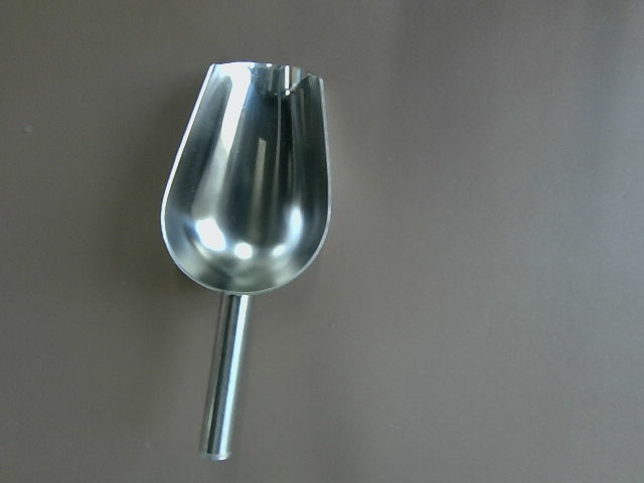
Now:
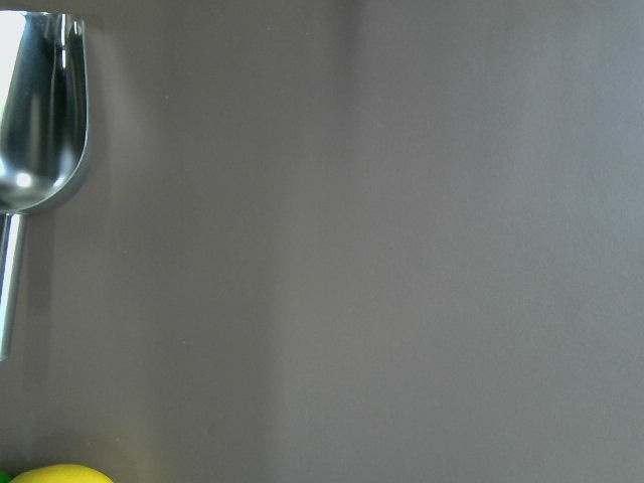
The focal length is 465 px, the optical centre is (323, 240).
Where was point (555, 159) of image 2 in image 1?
out of view
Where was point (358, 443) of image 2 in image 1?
out of view
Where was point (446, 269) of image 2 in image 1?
out of view
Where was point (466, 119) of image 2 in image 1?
out of view
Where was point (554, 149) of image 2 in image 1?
out of view
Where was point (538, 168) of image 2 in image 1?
out of view
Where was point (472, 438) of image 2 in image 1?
out of view
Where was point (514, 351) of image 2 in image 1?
out of view
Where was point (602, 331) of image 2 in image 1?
out of view
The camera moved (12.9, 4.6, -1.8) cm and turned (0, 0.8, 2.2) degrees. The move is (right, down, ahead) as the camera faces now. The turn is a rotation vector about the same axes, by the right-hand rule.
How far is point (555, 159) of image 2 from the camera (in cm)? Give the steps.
Match in image 1: out of view, so can't triangulate
Depth ~ 32.5 cm
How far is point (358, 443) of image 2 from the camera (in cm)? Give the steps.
Match in image 1: out of view, so can't triangulate
Depth ~ 34.4 cm
